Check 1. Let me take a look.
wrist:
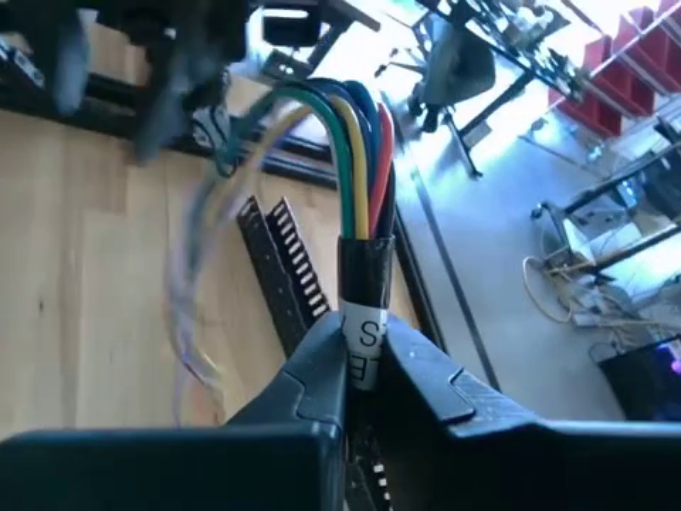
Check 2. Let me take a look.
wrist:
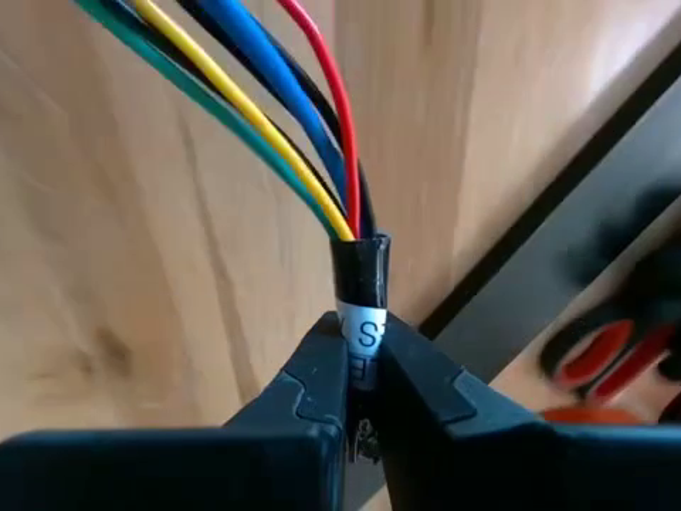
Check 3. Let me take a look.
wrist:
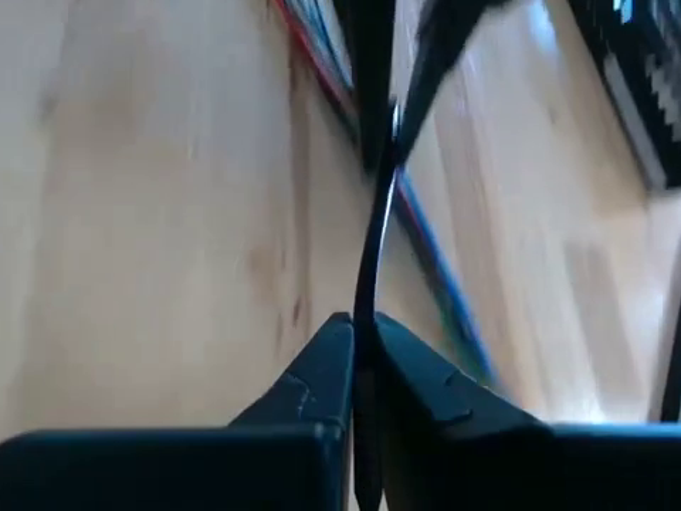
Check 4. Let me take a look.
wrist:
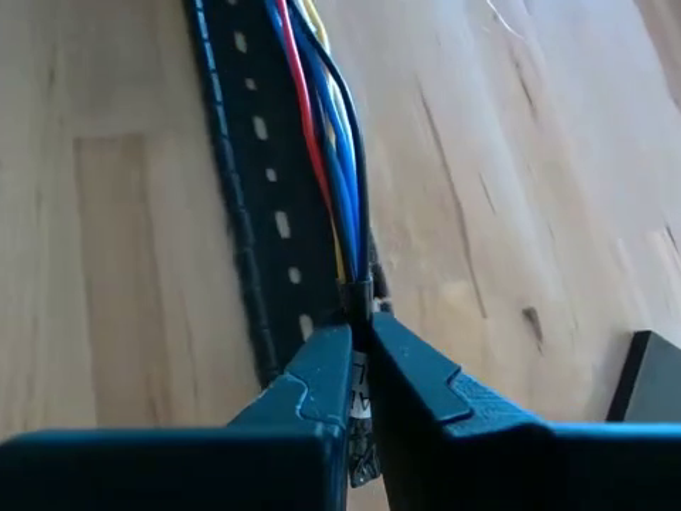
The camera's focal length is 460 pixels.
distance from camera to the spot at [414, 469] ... 0.07 m
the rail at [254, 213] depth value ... 0.21 m
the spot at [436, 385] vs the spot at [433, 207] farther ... The spot at [433, 207]
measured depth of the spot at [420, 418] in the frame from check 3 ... 0.06 m
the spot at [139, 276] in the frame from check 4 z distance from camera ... 0.19 m
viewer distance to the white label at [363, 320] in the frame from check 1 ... 0.09 m
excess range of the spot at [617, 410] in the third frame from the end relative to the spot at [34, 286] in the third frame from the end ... 0.15 m
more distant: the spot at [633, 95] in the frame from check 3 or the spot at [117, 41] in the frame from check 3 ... The spot at [633, 95] in the frame from check 3
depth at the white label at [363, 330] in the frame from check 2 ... 0.09 m
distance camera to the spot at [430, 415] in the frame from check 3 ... 0.06 m
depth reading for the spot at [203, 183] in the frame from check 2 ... 0.13 m
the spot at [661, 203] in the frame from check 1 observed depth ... 3.18 m
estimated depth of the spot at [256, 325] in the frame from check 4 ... 0.20 m
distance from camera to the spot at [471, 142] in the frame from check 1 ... 3.40 m
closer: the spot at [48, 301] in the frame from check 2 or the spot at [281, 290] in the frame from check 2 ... The spot at [48, 301] in the frame from check 2
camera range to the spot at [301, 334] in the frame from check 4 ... 0.20 m
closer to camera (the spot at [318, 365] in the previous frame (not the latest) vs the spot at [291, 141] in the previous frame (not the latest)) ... The spot at [318, 365] in the previous frame (not the latest)
